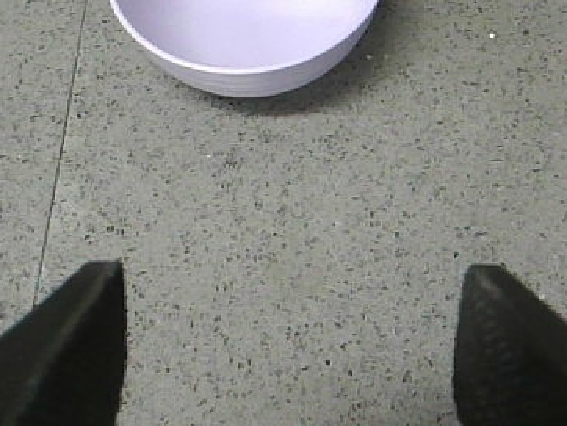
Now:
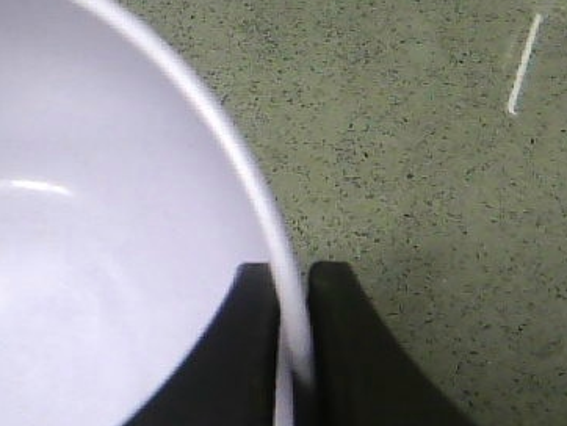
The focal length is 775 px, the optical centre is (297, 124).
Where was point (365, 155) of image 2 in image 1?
[479, 10]
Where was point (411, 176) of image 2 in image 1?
[527, 32]
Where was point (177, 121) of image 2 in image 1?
moved
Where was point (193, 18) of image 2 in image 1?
out of view
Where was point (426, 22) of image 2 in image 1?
out of view
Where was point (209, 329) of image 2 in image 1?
on the gripper
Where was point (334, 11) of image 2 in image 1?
out of view
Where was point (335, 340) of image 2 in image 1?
on the gripper
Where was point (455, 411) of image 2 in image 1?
on the gripper
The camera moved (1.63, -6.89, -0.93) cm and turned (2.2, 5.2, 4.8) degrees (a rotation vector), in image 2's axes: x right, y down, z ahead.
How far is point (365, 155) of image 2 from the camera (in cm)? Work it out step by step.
In image 1: (479, 10)
Lens distortion: small
Without the rotation = (479, 10) rotated by (-2.2, -5.2, -4.8) degrees = (397, 30)
Shift in y = 30 - 155 = -125 px
Pixels from centre = 30 - 124 = -94 px
Depth = (focal length * move down - pixels from centre * move ahead) / shift = (775 * (-6.89) - (-94) * (-0.93)) / (-125) = (-5339.75 - 87.42) / (-125) = -5427.17 / (-125) = 43.4 cm
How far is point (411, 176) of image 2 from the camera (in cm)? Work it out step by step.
In image 1: (527, 32)
Lens distortion: small
Without the rotation = (527, 32) rotated by (-2.2, -5.2, -4.8) degrees = (445, 48)
Shift in y = 48 - 176 = -128 px
Pixels from centre = 48 - 124 = -76 px
Depth = (focal length * move down - pixels from centre * move ahead) / shift = (775 * (-6.89) - (-76) * (-0.93)) / (-128) = (-5339.75 - 70.68) / (-128) = -5410.43 / (-128) = 42.3 cm
